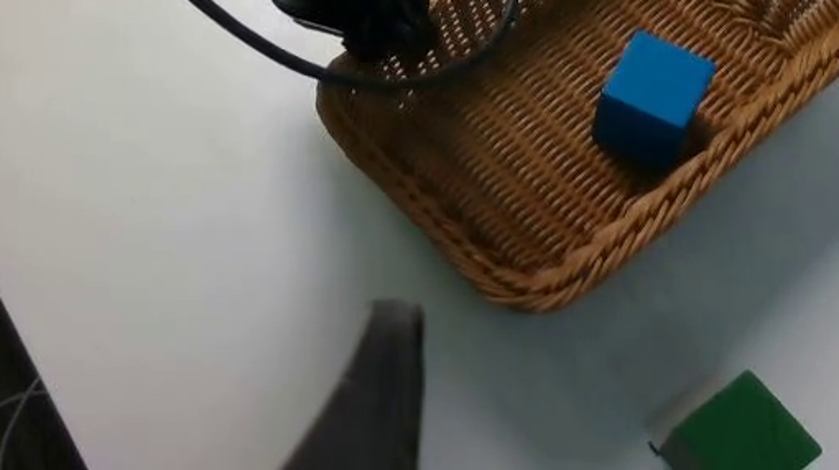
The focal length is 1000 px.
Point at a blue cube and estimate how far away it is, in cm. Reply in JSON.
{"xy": [652, 96], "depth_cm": 56.3}
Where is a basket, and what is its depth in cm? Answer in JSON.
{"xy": [487, 156], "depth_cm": 61.1}
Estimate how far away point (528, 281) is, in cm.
50.5
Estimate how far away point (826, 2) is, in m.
0.605
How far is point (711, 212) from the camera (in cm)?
59.4
